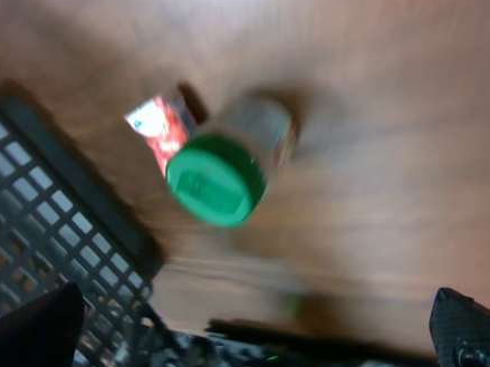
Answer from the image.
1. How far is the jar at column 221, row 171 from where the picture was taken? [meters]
0.220 m
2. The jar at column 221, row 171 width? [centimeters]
6.0 cm
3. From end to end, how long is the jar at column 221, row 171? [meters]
0.103 m
